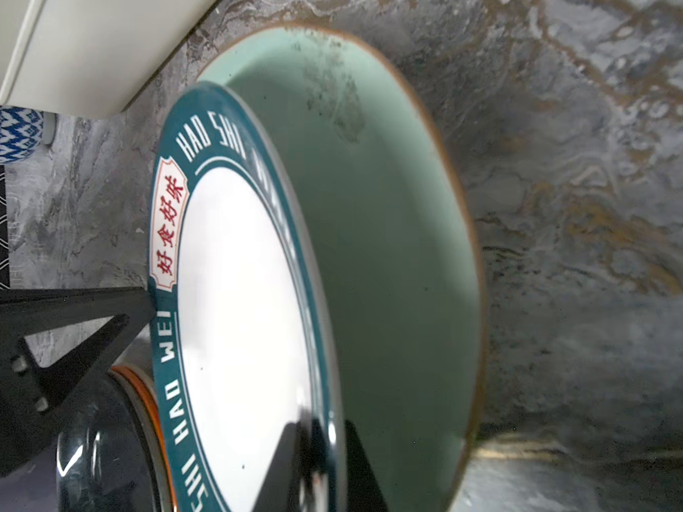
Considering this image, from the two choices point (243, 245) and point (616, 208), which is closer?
point (616, 208)

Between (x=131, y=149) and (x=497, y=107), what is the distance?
0.276m

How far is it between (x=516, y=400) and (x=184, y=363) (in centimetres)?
16.3

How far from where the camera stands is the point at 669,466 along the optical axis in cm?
9.0

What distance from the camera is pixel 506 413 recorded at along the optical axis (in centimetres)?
11.0

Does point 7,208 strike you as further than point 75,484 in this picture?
Yes

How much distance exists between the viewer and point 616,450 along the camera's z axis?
0.095 m

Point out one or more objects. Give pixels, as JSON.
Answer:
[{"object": "mint plate", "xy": [393, 265]}]

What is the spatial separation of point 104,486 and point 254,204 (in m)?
0.232

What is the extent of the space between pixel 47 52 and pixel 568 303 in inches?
11.20

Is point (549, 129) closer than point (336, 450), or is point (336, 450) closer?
point (336, 450)

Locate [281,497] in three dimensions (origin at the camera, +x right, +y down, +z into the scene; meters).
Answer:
(-0.012, 0.044, 0.068)

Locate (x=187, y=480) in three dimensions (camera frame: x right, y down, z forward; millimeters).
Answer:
(-79, 107, 173)

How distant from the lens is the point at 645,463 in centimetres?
9.2

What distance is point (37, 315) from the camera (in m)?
0.165

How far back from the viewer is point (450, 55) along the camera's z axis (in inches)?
4.62

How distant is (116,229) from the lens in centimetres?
29.0

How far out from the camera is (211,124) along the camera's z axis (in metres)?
0.125
